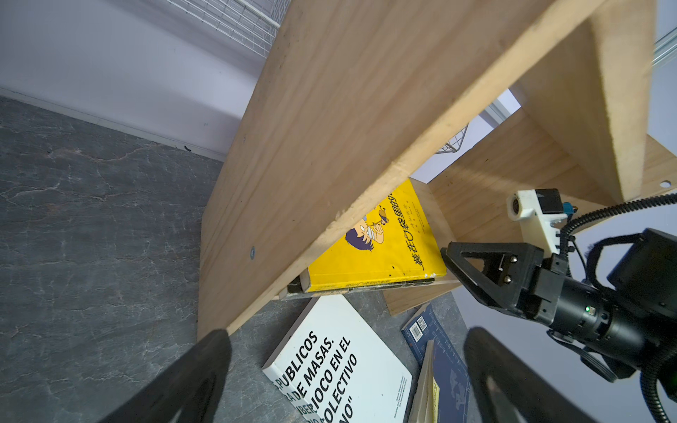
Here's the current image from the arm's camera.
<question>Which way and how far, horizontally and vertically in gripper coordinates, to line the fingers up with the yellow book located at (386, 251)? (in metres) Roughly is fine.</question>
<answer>Move the gripper 0.05 metres to the right and 0.06 metres down.</answer>
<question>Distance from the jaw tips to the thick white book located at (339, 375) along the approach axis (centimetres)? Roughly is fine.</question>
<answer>Still 15 centimetres.</answer>
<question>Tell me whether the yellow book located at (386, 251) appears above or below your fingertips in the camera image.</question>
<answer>In the camera image, the yellow book located at (386, 251) is above the fingertips.</answer>
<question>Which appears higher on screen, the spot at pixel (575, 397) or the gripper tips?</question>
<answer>In the photo, the gripper tips appear higher than the spot at pixel (575, 397).</answer>
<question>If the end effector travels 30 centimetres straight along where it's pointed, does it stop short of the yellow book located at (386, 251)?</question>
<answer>No</answer>
